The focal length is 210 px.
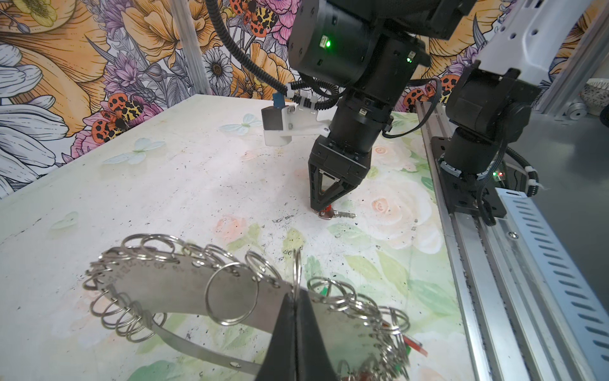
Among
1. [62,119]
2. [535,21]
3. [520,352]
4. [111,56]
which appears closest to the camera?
[520,352]

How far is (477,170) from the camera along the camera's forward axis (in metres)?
0.336

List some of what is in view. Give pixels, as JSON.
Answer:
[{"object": "rings", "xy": [207, 297]}, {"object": "keyring", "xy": [184, 290]}]

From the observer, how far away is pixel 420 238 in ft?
0.916

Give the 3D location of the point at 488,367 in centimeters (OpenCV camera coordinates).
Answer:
(16.5, 14.8, 18.4)

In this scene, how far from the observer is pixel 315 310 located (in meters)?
0.123

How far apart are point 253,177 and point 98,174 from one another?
310mm

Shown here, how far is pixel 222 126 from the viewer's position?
0.549 metres

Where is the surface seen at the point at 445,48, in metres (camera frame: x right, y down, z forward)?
(0.369, -0.311, 0.528)

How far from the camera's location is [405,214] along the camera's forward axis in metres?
0.310

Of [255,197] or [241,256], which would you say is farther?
[255,197]

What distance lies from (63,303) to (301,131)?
1.063 feet

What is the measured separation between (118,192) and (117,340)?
250 millimetres

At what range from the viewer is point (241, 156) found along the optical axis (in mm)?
440

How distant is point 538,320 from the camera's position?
207 millimetres

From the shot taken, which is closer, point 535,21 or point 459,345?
point 459,345

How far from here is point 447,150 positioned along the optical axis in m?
0.361

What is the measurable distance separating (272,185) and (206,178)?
5.03 inches
